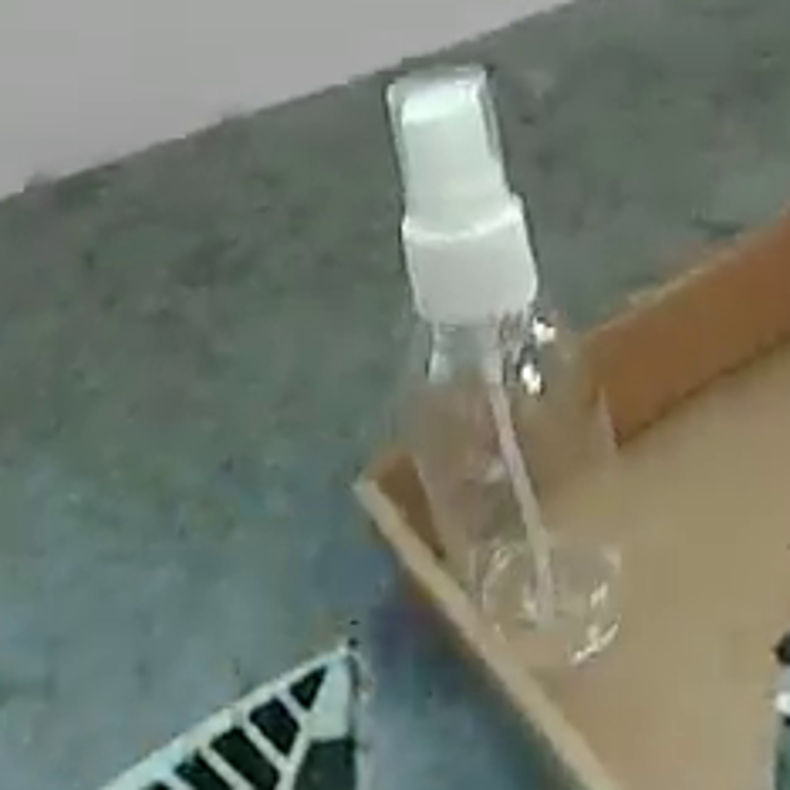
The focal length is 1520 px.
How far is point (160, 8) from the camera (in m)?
0.469
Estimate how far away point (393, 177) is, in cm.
46.8
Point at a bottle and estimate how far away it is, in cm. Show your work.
Position in the image: (504, 410)
Endpoints: (402, 399), (575, 341)
Span in pixels = √((575 - 402)² + (399 - 341)²) = 182 px
Actual span ≈ 3.5 cm
Depth = focal length · actual span / span in pixels = 1520 · 3.5 / 182 = 29.2 cm
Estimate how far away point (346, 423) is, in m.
0.410
